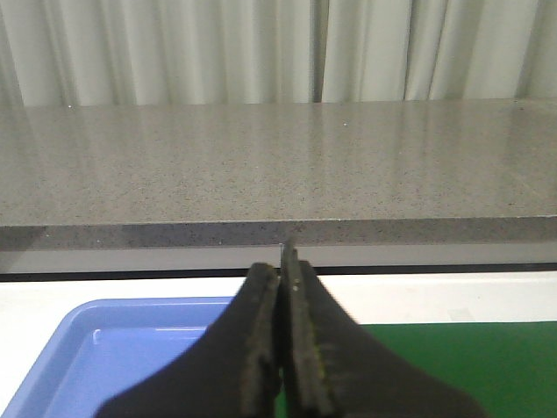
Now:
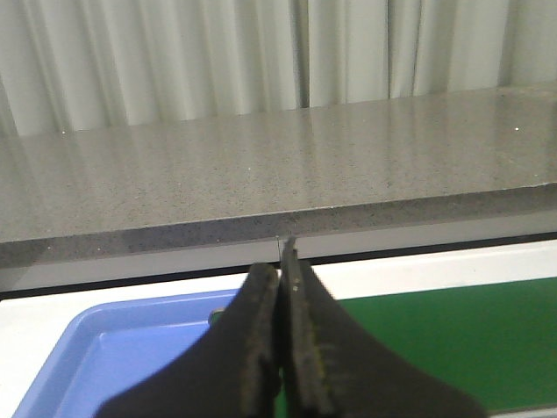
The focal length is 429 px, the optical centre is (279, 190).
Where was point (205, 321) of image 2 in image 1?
[202, 327]
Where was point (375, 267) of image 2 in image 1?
[378, 283]
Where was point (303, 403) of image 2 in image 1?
on the gripper
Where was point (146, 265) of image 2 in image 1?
[145, 261]
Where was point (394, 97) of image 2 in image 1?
[409, 99]
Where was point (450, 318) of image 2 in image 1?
[454, 356]
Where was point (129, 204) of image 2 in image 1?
[132, 195]
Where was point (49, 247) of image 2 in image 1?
[48, 234]
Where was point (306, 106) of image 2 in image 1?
[318, 101]
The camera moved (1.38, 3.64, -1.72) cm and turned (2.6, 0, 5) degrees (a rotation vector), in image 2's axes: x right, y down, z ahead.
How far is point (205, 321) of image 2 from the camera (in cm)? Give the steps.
Same point in image 1: (202, 327)
Lens distortion: small
With the camera's turn undone = (202, 327) rotated by (-2.6, 0, -5) degrees = (214, 355)
Shift in y = 355 − 321 = 34 px
Pixels from centre = 355 − 190 = 165 px
Depth = (focal length × move down − pixels from centre × move ahead) ÷ shift = (429 × 3.64 − 165 × (-1.72)) ÷ 34 = (1561.56 − (-283.8)) ÷ 34 = 1845.36 ÷ 34 = 54.3 cm
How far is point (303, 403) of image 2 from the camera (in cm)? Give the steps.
Same point in image 1: it moves with the camera, so can't triangulate
Estimated depth ≈ 7.0 cm
